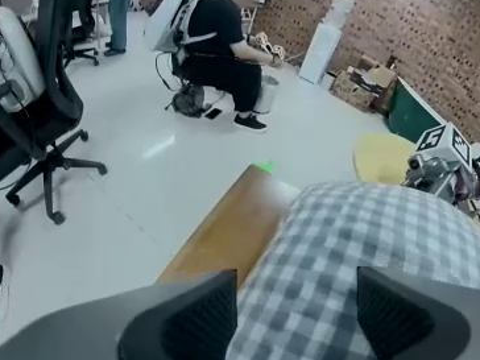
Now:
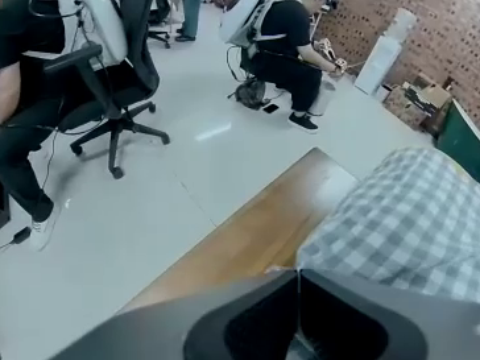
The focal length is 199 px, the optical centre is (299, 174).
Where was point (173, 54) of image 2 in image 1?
[103, 71]
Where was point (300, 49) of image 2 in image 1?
[233, 47]
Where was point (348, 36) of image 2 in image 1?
[287, 27]
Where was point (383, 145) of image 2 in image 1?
[336, 133]
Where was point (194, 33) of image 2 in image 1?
[123, 45]
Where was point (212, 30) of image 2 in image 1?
[138, 39]
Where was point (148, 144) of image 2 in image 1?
[85, 178]
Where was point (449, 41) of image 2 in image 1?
[388, 21]
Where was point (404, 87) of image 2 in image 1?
[348, 72]
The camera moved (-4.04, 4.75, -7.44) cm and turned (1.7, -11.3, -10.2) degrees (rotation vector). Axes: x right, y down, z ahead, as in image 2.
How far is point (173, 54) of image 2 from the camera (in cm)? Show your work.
Match in image 1: (103, 71)
Lens distortion: too large to triangulate
Depth by eye ≈ 157.5 cm
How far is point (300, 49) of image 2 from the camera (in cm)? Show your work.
Match in image 1: (233, 47)
Lens distortion: too large to triangulate
Depth by eye ≈ 109.5 cm
